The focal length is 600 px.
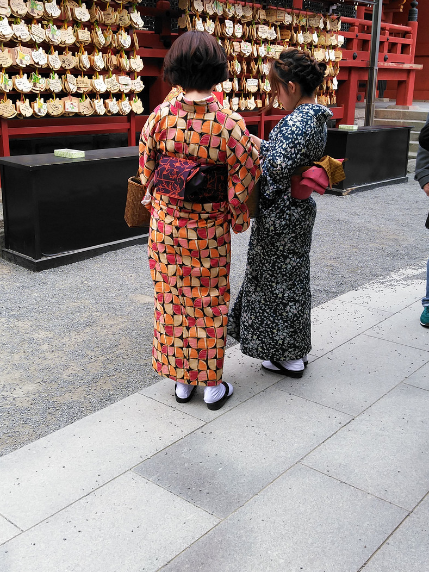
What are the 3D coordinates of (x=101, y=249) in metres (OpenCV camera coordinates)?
(-1.00, -0.32, 5.31)

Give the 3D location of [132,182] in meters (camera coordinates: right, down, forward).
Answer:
(-0.40, -0.50, 2.88)

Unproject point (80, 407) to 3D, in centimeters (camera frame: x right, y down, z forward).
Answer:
(-65, 59, 296)

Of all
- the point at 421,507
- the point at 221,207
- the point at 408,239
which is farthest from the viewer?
the point at 408,239

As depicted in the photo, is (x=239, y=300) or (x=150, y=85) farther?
(x=150, y=85)

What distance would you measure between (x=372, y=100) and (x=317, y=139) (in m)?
7.89

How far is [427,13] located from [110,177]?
1276 centimetres

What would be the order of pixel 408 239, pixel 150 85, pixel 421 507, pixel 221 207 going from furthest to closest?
pixel 150 85, pixel 408 239, pixel 221 207, pixel 421 507

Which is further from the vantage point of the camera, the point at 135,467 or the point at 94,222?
the point at 94,222

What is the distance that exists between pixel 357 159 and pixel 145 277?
15.2 ft

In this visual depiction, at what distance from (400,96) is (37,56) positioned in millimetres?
9033

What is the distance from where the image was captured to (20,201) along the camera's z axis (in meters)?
4.82

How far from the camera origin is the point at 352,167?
326 inches

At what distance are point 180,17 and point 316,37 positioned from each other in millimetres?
2871

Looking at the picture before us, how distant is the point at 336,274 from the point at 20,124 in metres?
3.72

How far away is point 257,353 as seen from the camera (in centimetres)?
314

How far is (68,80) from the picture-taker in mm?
6336

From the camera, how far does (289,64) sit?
8.93ft

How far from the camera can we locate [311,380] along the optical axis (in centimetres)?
319

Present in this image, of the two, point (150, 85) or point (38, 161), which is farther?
point (150, 85)

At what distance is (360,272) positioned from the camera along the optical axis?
510 centimetres

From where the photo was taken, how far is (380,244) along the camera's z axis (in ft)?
19.7

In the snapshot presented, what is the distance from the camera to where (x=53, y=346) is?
142 inches
